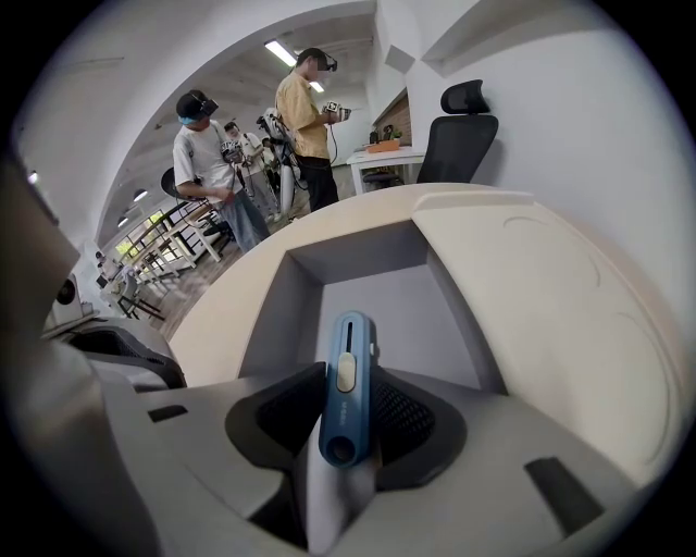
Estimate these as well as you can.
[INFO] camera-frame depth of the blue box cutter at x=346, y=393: 3.5 inches
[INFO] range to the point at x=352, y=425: 3.1 inches
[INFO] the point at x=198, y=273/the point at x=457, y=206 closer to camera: the point at x=457, y=206
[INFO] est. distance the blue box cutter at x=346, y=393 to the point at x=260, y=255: 11.5 inches
